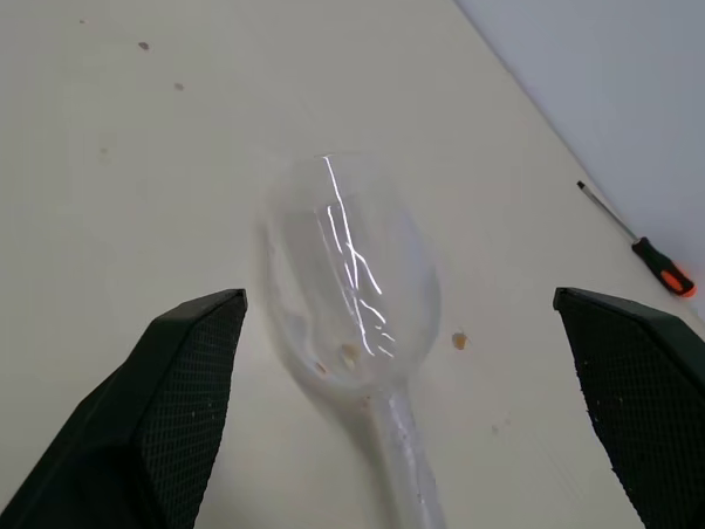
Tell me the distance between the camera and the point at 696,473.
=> 0.063 m
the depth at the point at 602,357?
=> 0.085 m
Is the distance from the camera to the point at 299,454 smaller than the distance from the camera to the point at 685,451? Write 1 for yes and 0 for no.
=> 0
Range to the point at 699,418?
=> 0.062 m
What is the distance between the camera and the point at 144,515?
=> 0.061 m
